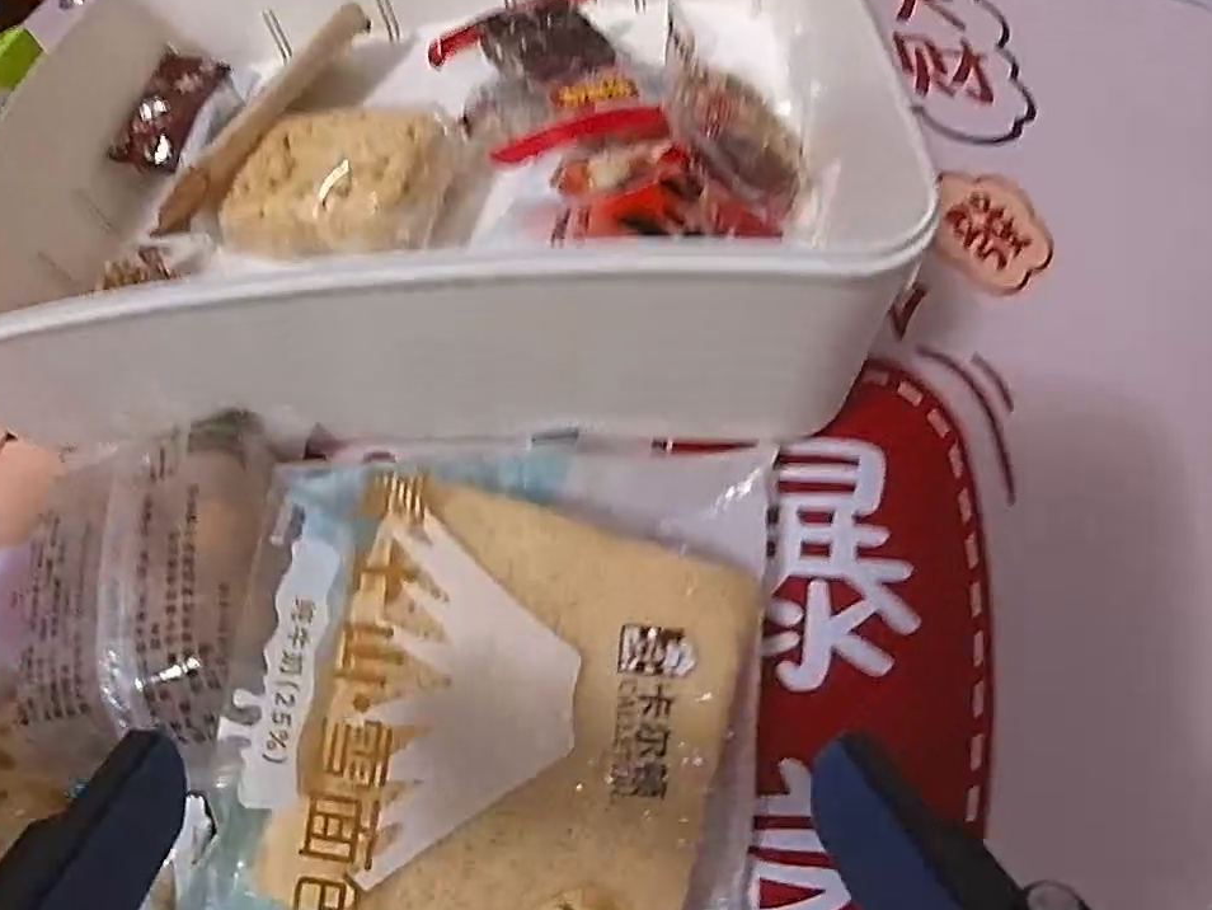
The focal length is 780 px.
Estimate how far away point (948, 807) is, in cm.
15.7
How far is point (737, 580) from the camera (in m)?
0.170
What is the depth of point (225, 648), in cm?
17.4
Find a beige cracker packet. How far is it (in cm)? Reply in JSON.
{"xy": [569, 881], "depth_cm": 14.8}
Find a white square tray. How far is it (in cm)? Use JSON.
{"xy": [611, 336], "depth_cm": 15.9}
